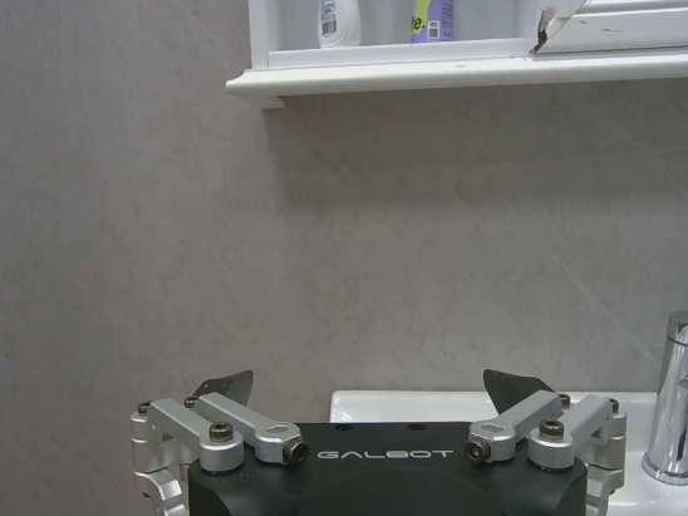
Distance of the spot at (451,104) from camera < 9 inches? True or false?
false
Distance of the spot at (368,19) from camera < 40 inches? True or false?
true
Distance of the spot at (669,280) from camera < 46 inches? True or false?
true
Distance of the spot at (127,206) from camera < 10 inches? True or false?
false
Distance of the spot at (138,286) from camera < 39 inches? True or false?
true
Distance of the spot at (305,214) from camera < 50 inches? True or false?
true
